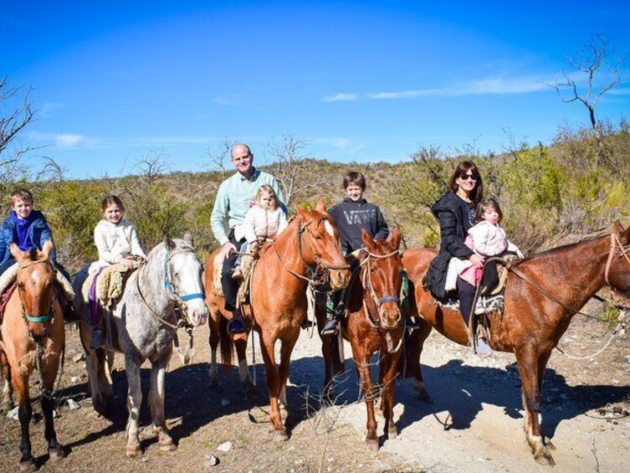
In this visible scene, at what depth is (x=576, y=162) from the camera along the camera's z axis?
19446 mm

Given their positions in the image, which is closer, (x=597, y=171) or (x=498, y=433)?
(x=498, y=433)

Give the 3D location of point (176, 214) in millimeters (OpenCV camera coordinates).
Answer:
(-5586, -875, 18633)

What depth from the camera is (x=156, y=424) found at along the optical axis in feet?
17.2

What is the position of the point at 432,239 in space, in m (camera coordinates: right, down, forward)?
(3.54, 0.10, 13.71)

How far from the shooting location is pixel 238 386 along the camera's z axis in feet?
23.2

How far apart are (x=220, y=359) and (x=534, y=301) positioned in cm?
545

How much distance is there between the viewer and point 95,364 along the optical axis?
6.10 meters

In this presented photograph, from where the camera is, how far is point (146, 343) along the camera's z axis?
5086 mm

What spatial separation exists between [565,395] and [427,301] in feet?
8.19

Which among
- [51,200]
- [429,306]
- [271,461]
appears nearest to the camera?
[271,461]

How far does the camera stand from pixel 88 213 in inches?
604

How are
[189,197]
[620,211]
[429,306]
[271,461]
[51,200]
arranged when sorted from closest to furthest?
1. [271,461]
2. [429,306]
3. [620,211]
4. [51,200]
5. [189,197]

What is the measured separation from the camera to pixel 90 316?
18.5 feet

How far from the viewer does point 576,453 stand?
487 cm

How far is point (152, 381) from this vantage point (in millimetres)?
5258

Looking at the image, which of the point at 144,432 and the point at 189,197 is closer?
the point at 144,432

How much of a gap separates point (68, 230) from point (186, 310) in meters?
11.7

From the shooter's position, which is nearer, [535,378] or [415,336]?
[535,378]

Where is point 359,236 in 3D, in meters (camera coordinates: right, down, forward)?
(0.62, 0.00, 6.33)

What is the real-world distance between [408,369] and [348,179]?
9.24ft

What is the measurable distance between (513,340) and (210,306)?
4088 mm

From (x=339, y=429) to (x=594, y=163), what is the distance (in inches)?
587
